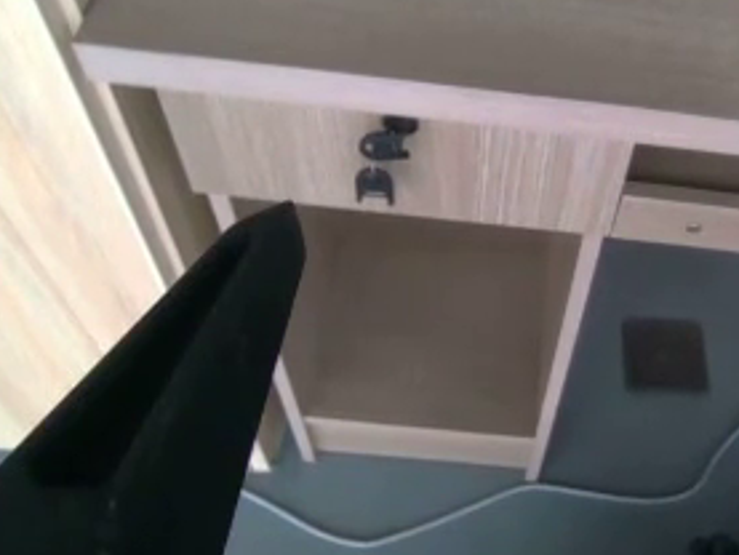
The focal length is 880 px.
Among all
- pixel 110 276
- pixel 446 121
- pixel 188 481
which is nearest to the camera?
pixel 188 481

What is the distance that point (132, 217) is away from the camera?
0.65 m

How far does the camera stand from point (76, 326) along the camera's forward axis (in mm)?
802

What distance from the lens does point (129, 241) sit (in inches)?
26.53

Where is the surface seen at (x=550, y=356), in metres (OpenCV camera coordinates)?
(0.182, 0.081, 0.856)

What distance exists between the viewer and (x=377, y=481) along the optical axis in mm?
1114

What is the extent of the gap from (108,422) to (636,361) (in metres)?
1.13

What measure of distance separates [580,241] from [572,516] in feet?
1.75

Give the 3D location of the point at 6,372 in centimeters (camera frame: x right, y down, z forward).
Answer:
(-32.6, 8.8, 89.7)

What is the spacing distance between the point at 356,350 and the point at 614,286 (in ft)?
1.34

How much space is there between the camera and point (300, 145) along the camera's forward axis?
566mm

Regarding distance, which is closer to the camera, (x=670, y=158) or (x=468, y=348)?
(x=670, y=158)

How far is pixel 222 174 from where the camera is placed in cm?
61.0

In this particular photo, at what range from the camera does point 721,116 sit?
471mm

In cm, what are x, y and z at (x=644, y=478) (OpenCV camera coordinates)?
(35.1, 26.1, 107.5)

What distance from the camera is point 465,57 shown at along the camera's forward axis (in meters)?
0.50

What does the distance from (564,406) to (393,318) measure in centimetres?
26.3

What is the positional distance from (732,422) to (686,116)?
75.3cm

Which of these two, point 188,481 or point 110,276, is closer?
point 188,481

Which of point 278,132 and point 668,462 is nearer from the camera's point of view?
point 278,132

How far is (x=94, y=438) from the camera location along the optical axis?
0.311 feet

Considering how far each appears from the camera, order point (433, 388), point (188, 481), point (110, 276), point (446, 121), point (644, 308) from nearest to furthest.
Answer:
1. point (188, 481)
2. point (446, 121)
3. point (110, 276)
4. point (433, 388)
5. point (644, 308)

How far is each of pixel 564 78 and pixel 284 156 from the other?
189mm
